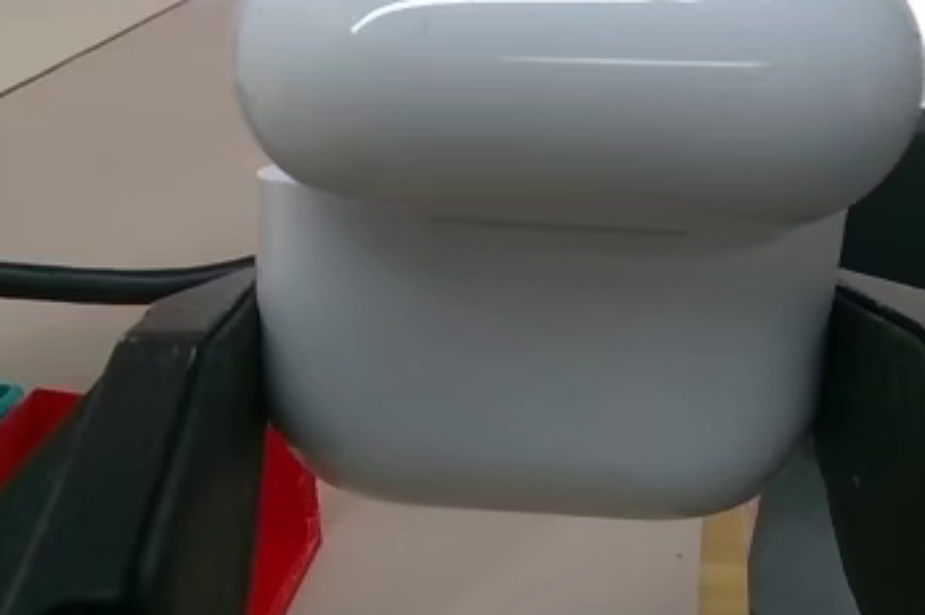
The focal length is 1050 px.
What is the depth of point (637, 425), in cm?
8.8
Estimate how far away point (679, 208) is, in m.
0.075
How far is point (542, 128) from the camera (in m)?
0.071
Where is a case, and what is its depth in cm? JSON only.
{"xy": [571, 208], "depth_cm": 7.6}
